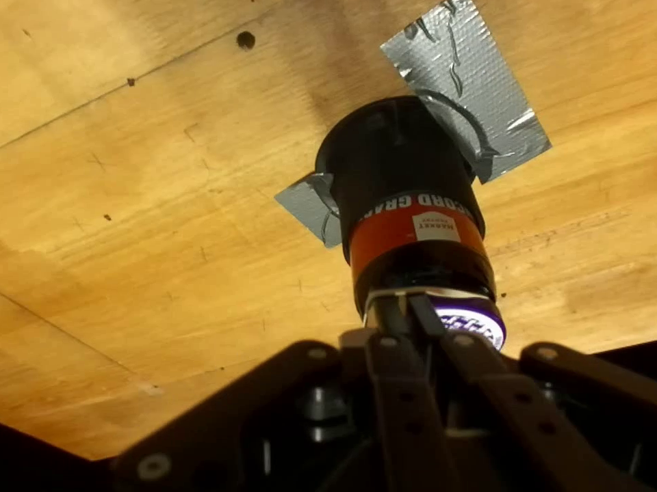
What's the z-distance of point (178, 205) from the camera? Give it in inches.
That's 14 inches.
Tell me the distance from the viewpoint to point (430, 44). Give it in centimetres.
Close to 27 centimetres.
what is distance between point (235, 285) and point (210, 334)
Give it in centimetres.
Approximately 9 centimetres.
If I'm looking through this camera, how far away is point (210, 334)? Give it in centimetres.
Maybe 49 centimetres.
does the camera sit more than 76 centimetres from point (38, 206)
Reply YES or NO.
NO.
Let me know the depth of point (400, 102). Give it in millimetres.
I'd estimate 296 millimetres.
